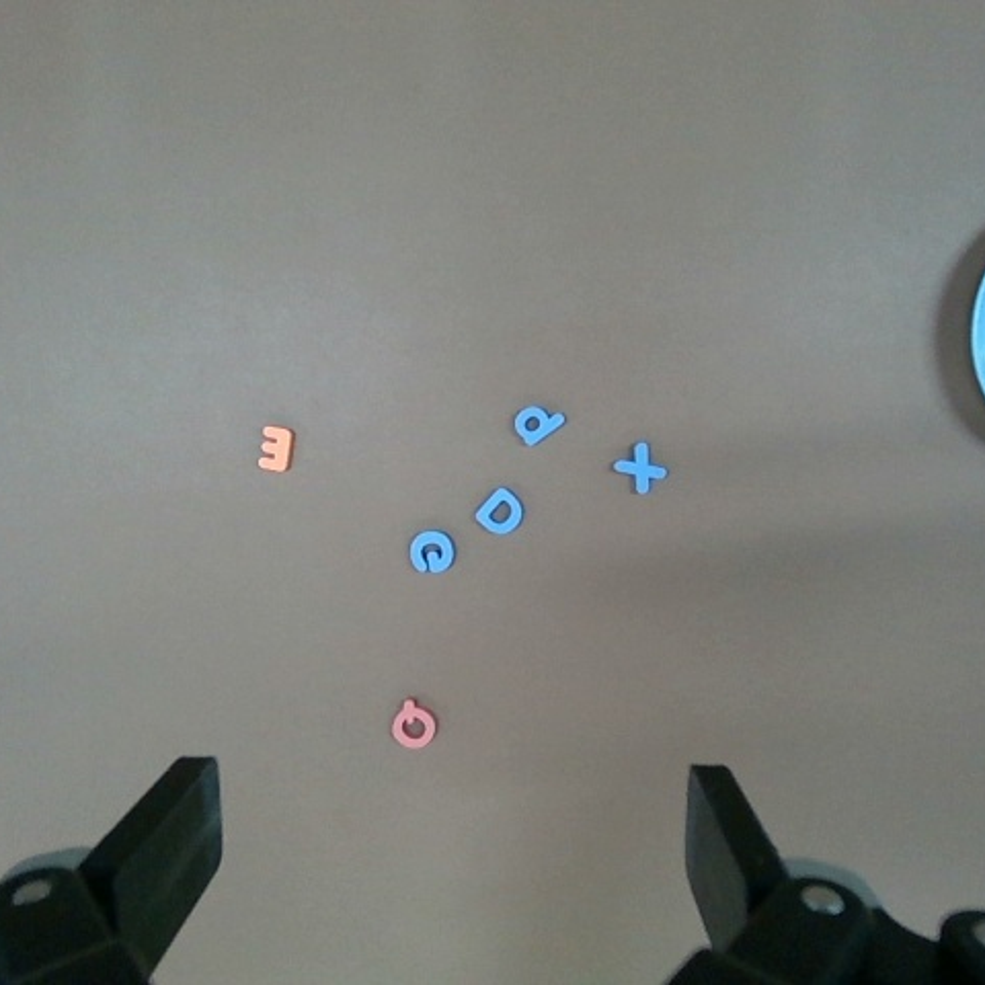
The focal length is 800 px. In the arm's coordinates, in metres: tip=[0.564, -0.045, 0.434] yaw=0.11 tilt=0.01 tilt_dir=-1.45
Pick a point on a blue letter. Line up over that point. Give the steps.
Blue letter: pixel (501, 497)
Spot straight below the gripper: (492, 527)
Error right in the image: about 0.008 m
Error up in the image: about 0.022 m
Image right, in the arm's axes = (cos(yaw), sin(yaw)) = (cos(0.11), sin(0.11)) = (0.994, 0.110)
Image up, in the arm's axes = (-sin(yaw), cos(yaw)) = (-0.110, 0.994)
Move = error right * image right + error up * image up = 0.008 * (0.994, 0.110) + 0.022 * (-0.110, 0.994) = (0.006, 0.023) m
Target = tip + move = (0.564, -0.045) + (0.006, 0.023) = (0.570, -0.022) m
Distance to move = sqrt(0.006^2 + 0.023^2) = 0.024 m
Lined up before moving (within 0.02 m)? 0.024 >= 0.02, so no
